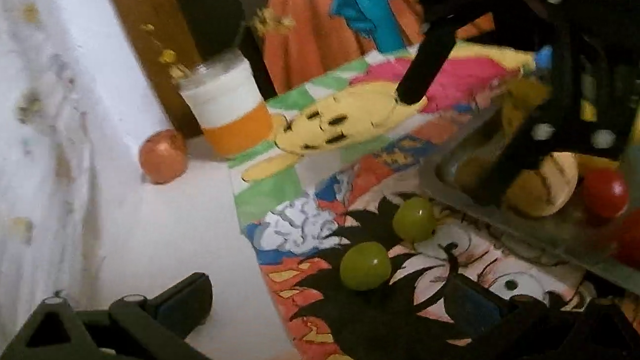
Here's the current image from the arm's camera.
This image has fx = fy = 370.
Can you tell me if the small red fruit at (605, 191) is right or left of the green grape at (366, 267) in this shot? Right
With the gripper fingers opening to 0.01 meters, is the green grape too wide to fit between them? Yes
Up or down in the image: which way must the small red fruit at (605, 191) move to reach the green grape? Down
